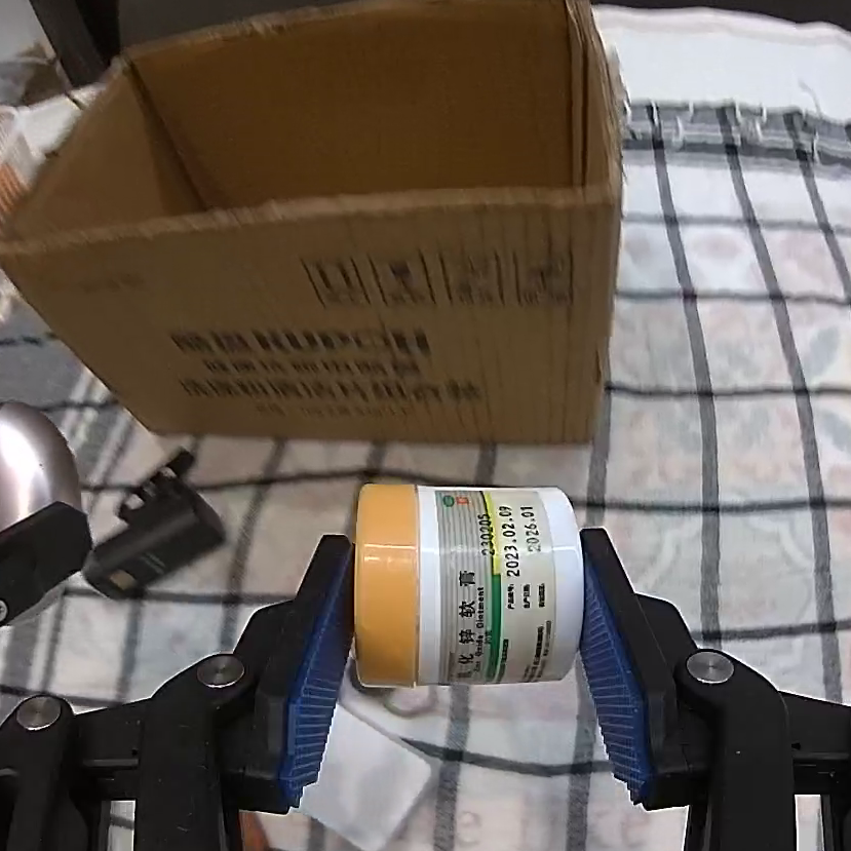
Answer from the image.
Would a sticker reading 'bigger of the pair' be misplaced if it went on the cardboard box at x=356, y=219 rather than the yellow lid?
no

With the yellow lid in the right hand and the cardboard box at x=356, y=219 in the left, each pinched across its width, which hand has the smaller gap between its fingers, right arm or left arm?
right arm

